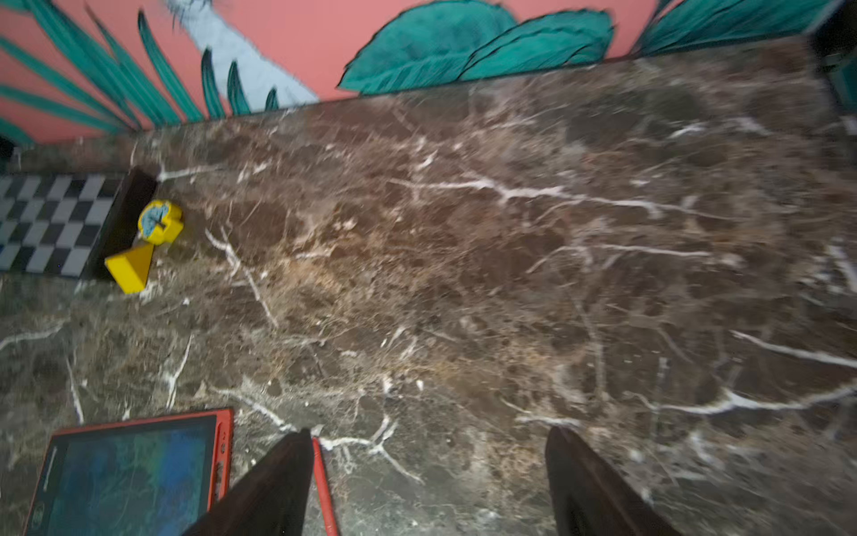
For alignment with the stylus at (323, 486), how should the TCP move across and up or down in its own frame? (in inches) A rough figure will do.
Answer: 3 to the left and 7 down
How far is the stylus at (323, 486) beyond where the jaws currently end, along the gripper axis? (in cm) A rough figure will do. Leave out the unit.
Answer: 9
